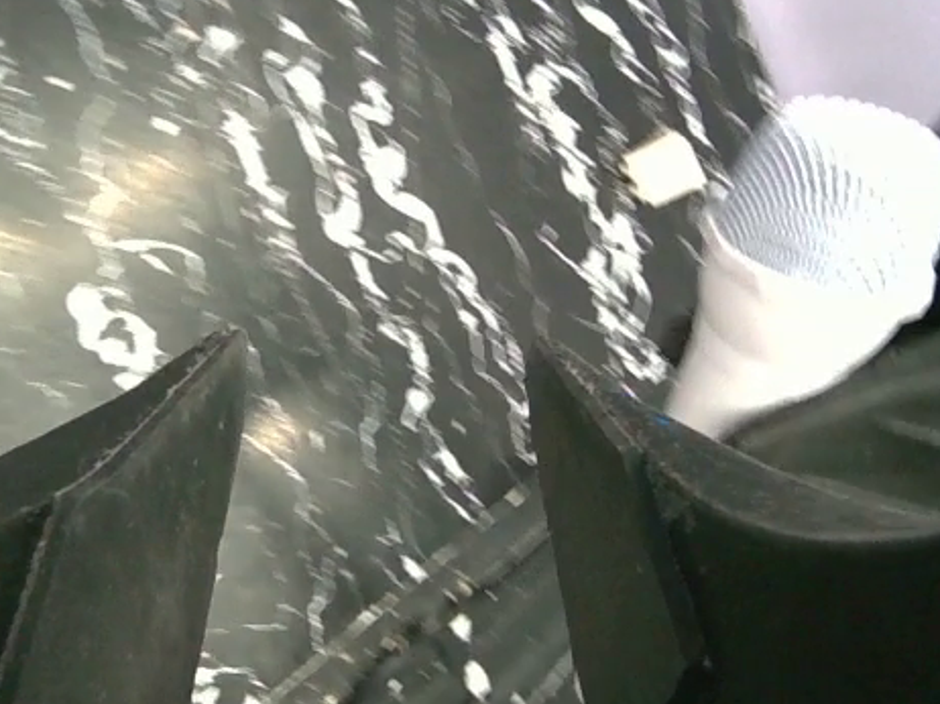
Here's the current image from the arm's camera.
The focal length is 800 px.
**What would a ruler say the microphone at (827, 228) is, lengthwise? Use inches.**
~3 inches.

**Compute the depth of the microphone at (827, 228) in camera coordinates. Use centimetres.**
~16 centimetres.

